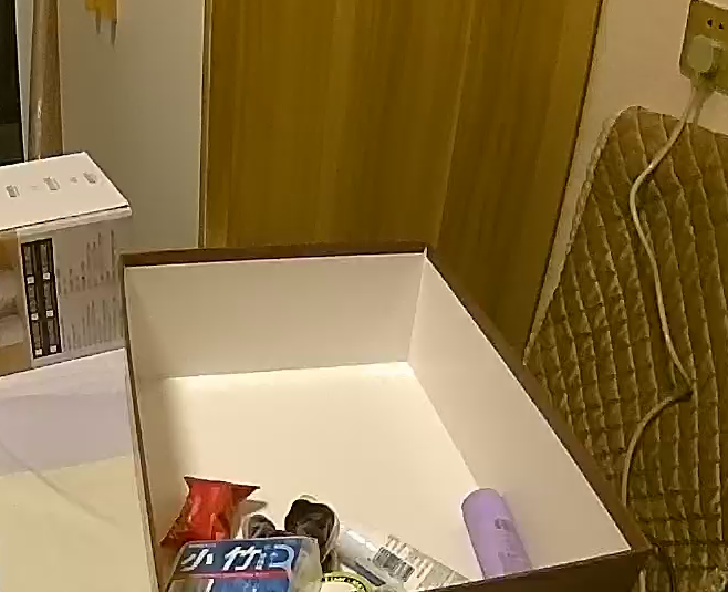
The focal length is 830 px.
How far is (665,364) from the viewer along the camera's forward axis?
34.21 inches

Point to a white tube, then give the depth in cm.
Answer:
(394, 563), 47.9 cm

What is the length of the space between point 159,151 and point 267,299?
1.261 feet

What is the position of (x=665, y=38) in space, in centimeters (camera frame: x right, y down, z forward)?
(35.9, -30.7, 89.3)

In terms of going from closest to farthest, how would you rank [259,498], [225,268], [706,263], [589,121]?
[259,498], [225,268], [706,263], [589,121]

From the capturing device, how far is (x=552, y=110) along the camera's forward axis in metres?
1.01

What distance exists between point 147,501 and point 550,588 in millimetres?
200

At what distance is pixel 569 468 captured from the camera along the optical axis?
46.4 cm

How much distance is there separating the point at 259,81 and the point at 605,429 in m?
0.55

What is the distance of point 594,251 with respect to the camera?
3.134ft

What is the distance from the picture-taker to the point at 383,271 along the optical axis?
2.149 feet

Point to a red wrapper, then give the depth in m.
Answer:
[211, 505], 0.499 m

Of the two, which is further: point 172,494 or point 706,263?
point 706,263

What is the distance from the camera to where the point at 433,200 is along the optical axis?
98.3 centimetres

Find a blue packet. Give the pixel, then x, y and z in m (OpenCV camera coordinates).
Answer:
[239, 574], at (-0.067, 0.152, 0.430)

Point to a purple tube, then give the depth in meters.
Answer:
(496, 530), 0.511 meters

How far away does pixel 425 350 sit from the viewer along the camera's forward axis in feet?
2.20

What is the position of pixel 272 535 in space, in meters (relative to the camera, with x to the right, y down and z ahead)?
(-0.052, 0.140, 0.468)

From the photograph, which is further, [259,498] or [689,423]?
[689,423]

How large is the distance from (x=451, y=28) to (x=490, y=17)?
0.178 ft

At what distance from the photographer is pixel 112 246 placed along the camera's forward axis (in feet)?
2.05
